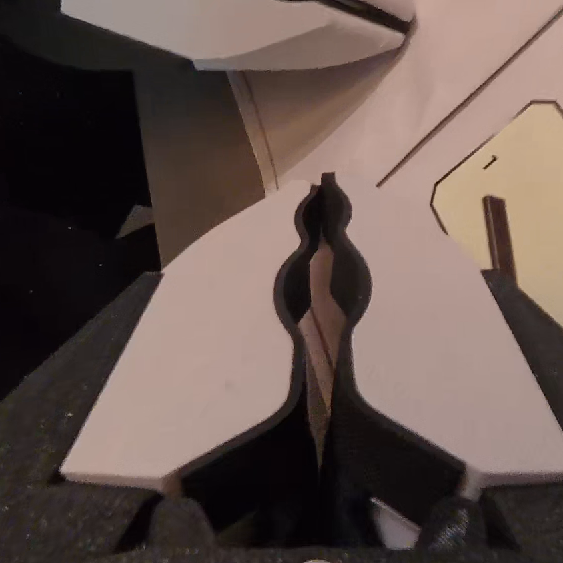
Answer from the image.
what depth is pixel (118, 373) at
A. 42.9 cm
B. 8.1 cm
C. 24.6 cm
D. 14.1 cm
B.
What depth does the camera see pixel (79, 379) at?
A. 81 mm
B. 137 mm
A.
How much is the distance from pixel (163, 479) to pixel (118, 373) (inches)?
0.8 in
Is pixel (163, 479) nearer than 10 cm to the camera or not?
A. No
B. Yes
B.
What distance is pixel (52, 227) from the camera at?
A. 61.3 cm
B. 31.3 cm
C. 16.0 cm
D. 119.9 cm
B.
